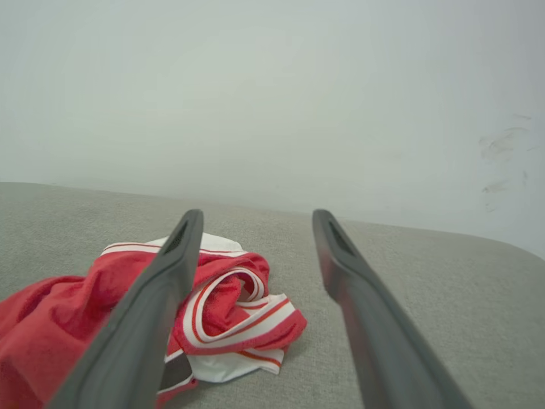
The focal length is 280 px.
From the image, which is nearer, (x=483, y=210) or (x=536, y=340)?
(x=536, y=340)

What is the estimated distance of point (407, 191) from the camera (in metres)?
0.614

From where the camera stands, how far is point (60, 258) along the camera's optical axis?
30.3 centimetres

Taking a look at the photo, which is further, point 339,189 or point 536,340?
point 339,189

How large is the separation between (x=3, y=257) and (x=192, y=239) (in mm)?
359

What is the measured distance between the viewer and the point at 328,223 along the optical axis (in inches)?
3.76

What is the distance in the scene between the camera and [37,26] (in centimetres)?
55.6

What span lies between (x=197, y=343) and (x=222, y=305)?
0.093 feet

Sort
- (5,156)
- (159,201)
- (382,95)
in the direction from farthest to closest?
1. (5,156)
2. (382,95)
3. (159,201)

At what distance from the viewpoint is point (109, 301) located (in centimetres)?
16.7

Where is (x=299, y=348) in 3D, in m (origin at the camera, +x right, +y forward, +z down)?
(0.022, 0.232, 0.120)

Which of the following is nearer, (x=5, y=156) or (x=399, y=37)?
(x=399, y=37)

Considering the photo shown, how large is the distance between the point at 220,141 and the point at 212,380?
0.503 m

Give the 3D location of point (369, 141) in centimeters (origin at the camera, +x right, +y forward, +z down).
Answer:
(19.8, 57.9, -13.1)

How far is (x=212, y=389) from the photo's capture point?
198 mm

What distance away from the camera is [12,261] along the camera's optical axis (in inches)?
11.44

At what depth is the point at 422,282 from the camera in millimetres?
322

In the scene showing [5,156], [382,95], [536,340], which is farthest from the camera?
[5,156]

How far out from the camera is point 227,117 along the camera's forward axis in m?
0.593

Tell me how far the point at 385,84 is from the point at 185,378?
1.844ft

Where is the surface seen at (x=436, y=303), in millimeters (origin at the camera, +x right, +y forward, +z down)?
(169, 294, 102)

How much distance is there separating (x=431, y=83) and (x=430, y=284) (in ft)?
1.288

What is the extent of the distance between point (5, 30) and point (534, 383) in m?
1.054
